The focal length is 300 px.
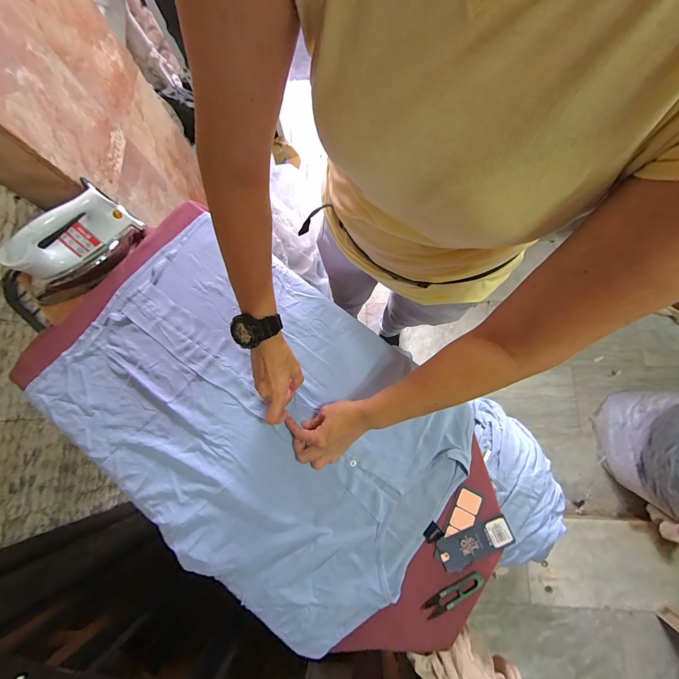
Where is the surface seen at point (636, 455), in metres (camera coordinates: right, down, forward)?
(1.064, 0.417, 1.074)

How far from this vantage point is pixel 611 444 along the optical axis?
3.866 ft

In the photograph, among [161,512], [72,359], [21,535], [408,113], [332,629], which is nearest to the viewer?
[408,113]

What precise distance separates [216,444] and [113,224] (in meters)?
0.460

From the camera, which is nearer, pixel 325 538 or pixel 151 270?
pixel 325 538

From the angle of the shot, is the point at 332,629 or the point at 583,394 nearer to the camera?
the point at 332,629

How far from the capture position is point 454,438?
0.505 metres

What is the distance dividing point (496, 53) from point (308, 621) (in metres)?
0.650

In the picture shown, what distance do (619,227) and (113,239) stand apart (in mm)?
750

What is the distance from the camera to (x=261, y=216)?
14.78 inches

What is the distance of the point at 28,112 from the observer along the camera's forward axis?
0.504 m

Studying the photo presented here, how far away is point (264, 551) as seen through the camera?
462 mm

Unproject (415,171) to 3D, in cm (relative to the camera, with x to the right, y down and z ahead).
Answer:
(6.3, -14.0, 24.9)

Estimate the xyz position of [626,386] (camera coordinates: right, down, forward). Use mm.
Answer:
(1174, 191, 1224)

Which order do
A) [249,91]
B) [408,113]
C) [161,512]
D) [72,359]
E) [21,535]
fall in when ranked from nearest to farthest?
[408,113] < [249,91] < [161,512] < [72,359] < [21,535]

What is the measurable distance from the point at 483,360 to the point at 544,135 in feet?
0.657

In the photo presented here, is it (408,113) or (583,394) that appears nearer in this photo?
(408,113)

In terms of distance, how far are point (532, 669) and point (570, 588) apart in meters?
0.299

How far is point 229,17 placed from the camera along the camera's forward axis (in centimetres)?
19.9

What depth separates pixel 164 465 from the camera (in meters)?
0.493

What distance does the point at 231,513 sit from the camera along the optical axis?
47.8 cm

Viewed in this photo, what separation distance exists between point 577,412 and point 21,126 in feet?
6.016

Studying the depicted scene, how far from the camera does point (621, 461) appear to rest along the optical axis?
3.694ft
